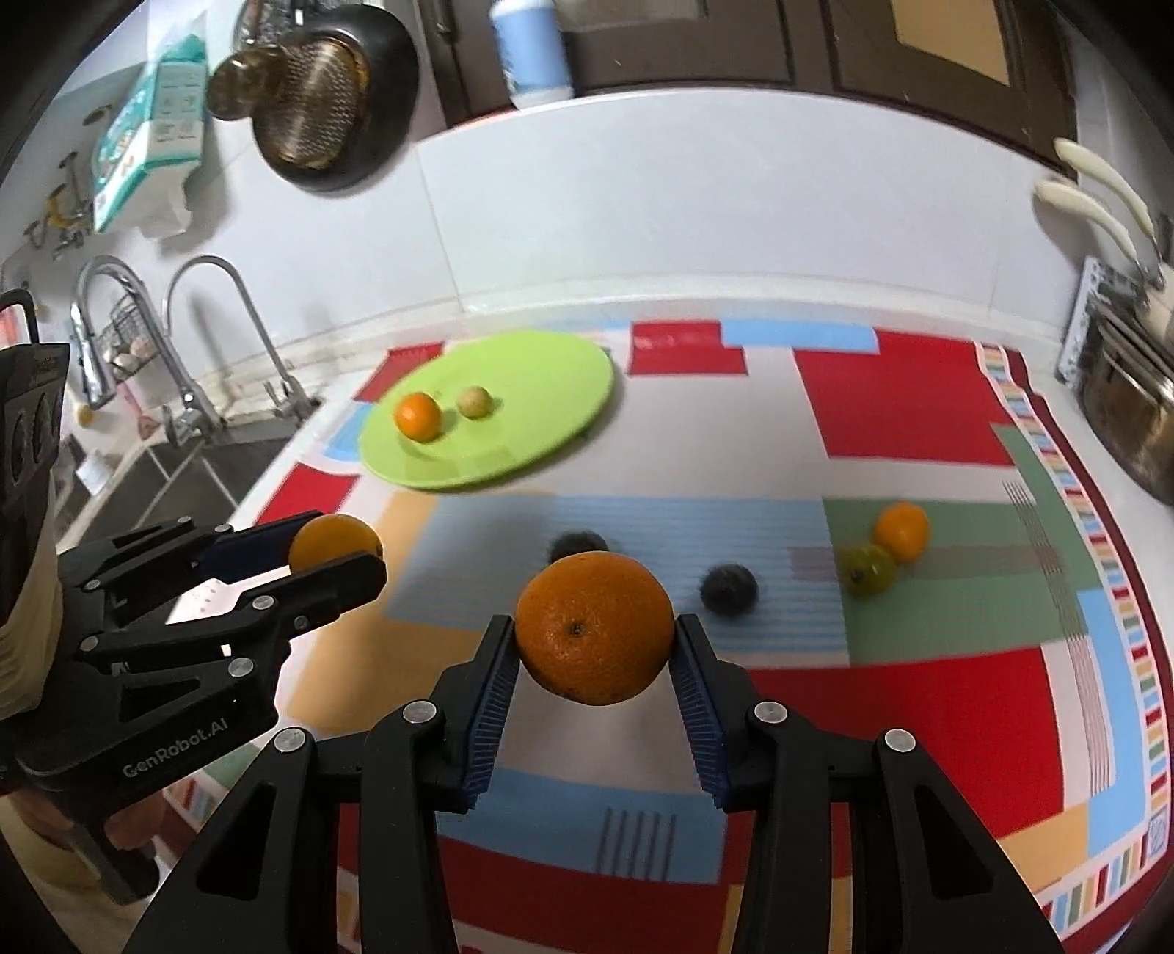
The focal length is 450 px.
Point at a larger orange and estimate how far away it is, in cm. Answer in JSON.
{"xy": [594, 627], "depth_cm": 9.9}
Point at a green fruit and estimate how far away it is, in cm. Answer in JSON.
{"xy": [869, 569], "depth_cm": 18.6}
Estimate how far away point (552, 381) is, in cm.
36.9
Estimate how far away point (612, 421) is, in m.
0.329
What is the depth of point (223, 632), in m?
0.080
